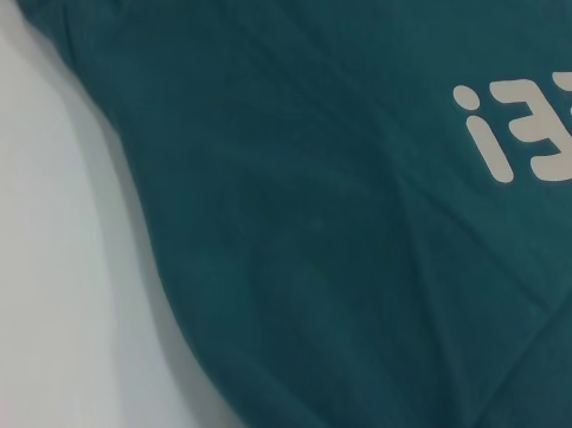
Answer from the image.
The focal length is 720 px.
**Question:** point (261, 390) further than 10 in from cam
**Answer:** no

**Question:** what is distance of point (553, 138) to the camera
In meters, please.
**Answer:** 0.323 m

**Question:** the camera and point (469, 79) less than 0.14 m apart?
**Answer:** no

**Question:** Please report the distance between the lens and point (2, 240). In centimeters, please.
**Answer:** 21.7 cm

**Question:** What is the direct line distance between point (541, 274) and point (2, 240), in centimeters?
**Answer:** 19.2 cm

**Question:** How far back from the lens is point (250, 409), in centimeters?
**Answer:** 21.0 cm

